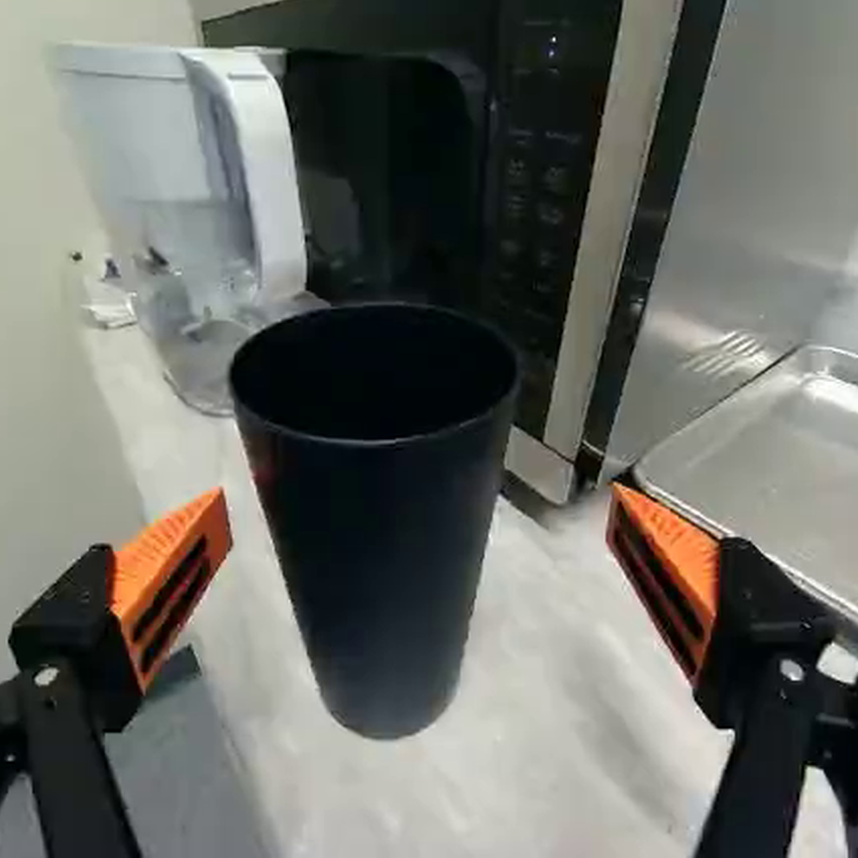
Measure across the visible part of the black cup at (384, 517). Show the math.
Physical size ≈ 7.0 cm
Opposite edges: (276, 544), (497, 489)
Size in the image = √((497 − 276)² + (544 − 489)²) = 228 px
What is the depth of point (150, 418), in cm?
41.1
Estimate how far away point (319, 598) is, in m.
0.156
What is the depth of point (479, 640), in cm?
24.7
